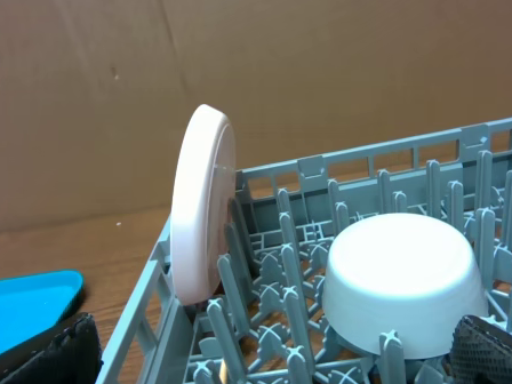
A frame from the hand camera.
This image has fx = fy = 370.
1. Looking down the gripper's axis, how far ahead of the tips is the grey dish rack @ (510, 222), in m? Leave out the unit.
0.249
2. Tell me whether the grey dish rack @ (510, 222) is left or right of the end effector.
right
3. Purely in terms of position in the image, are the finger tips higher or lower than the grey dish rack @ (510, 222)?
lower
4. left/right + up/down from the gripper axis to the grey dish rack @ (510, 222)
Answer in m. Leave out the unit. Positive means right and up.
(0.229, -0.100)
